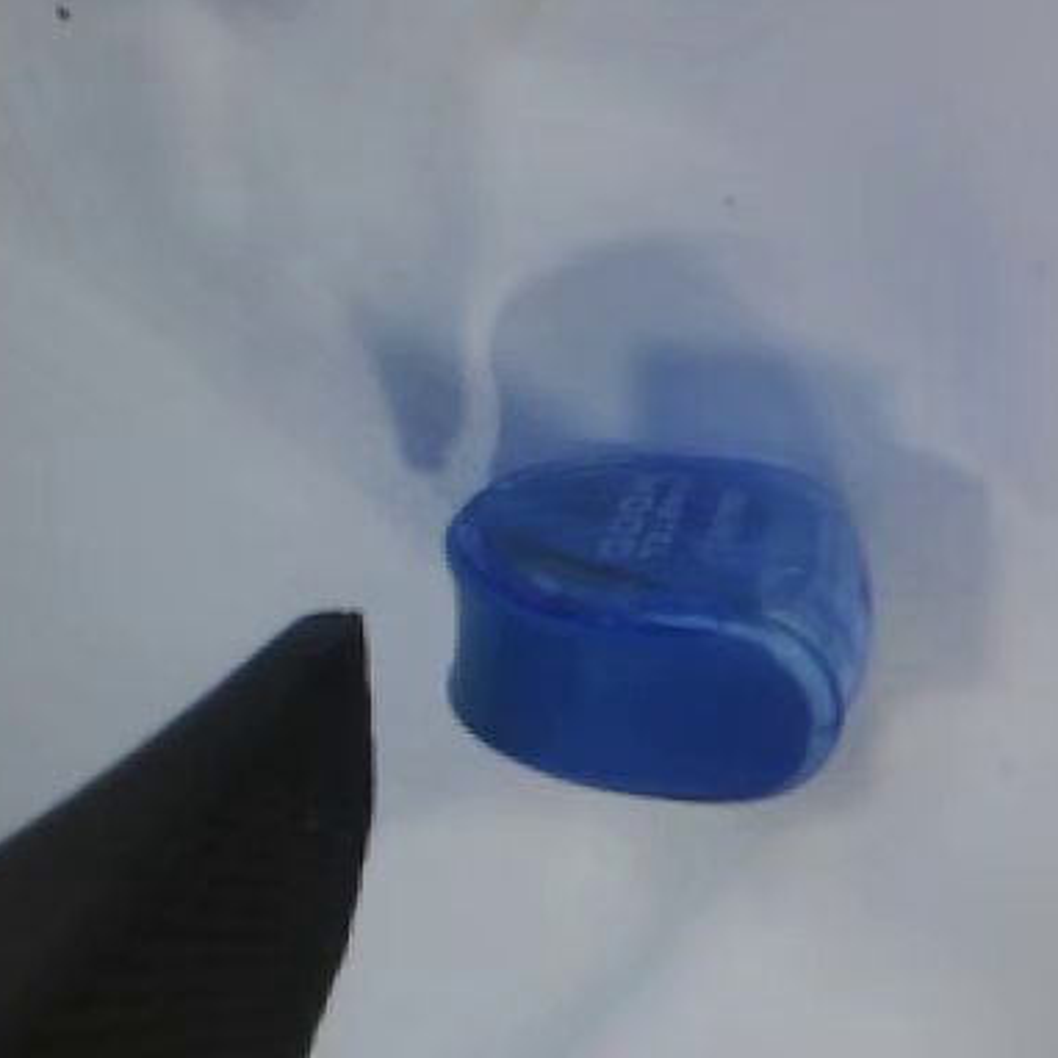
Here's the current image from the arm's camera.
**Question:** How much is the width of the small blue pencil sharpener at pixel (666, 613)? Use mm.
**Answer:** 36 millimeters

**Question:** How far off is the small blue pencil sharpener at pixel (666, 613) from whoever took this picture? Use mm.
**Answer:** 112 millimeters

